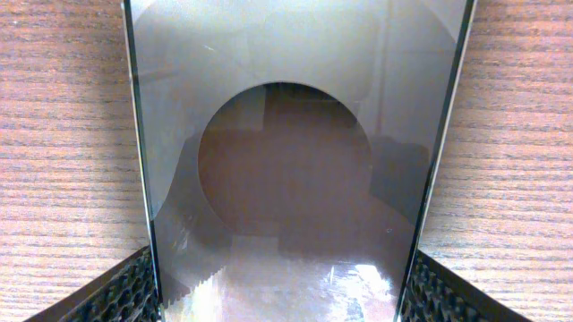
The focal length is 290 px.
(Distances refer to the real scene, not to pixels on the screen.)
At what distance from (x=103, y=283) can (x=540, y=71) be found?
123mm

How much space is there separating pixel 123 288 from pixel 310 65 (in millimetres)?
70

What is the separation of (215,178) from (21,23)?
63 mm

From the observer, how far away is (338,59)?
69 mm

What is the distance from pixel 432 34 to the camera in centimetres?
6.8

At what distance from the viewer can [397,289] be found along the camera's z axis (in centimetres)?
9.0

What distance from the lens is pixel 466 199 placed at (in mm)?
89

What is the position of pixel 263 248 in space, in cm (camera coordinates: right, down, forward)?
(-0.7, 2.6, 8.6)

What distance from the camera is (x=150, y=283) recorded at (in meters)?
0.081

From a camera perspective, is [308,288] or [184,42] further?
[308,288]

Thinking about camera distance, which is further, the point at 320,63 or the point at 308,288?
the point at 308,288

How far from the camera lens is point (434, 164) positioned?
0.275 feet

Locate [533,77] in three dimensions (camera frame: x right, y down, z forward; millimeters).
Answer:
(65, -22, 77)

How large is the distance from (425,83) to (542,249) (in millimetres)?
72

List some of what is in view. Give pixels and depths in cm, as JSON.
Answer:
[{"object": "phone", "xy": [295, 107], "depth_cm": 7.4}]

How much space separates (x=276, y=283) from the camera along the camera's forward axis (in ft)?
0.293

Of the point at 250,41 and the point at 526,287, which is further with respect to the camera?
the point at 526,287

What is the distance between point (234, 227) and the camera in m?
0.084
